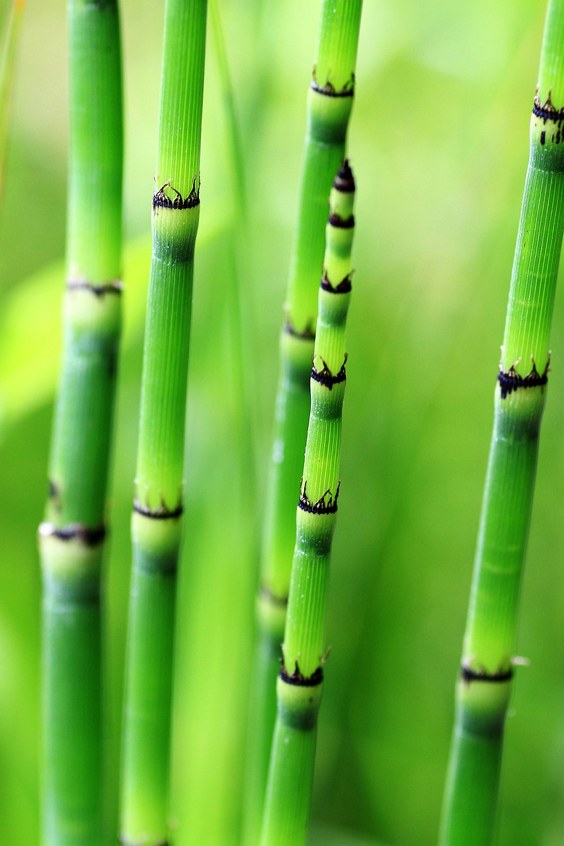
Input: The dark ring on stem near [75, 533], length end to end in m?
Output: 0.010
